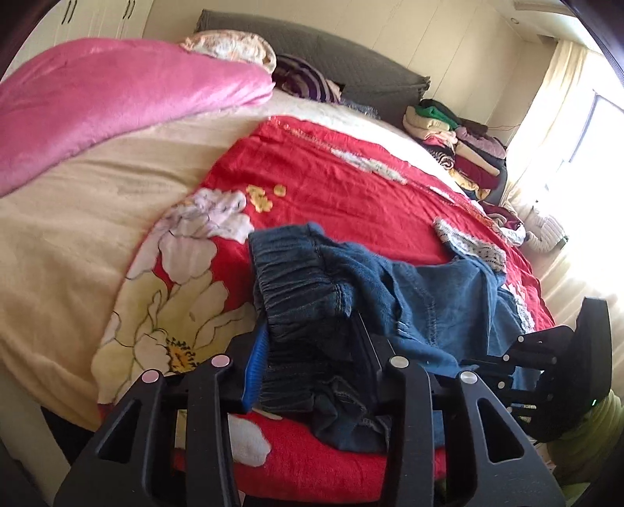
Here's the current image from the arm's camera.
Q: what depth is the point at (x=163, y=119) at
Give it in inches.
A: 14.8in.
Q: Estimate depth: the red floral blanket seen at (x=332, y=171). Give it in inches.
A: 14.0in.
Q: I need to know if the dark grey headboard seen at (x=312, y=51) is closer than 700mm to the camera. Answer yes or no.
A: No.
